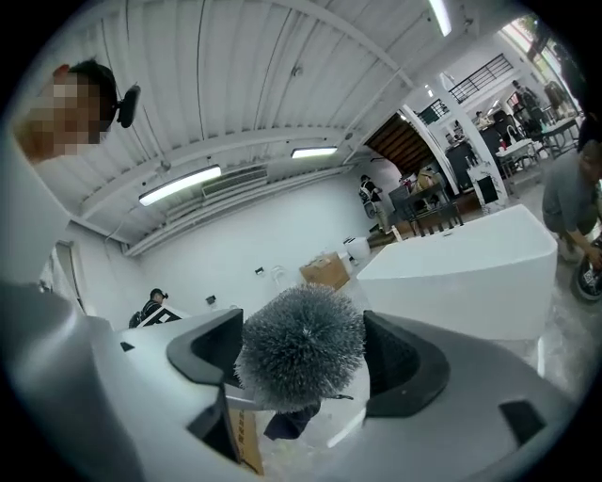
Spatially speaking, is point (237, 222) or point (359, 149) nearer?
point (237, 222)

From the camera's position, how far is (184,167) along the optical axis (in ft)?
5.093

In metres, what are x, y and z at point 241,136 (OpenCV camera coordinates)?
(-0.819, -1.405, 1.580)

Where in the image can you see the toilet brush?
(302, 346)

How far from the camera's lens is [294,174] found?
3.357m

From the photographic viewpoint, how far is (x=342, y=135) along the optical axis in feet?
7.925

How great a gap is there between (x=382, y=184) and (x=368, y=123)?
8.304 feet

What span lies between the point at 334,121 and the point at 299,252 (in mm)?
2784

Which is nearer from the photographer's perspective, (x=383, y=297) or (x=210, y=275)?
(x=383, y=297)

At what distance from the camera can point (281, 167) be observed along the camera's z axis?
111.42 inches

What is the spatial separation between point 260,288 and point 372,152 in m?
5.053

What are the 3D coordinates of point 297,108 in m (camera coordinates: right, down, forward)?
(-0.064, -1.954, 1.648)

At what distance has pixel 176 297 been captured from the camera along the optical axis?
214.1cm

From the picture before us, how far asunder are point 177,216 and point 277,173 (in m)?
2.231

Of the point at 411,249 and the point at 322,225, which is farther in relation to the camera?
the point at 322,225

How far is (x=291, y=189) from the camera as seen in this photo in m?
3.338

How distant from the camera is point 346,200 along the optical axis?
3913 millimetres

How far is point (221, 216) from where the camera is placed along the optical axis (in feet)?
8.805
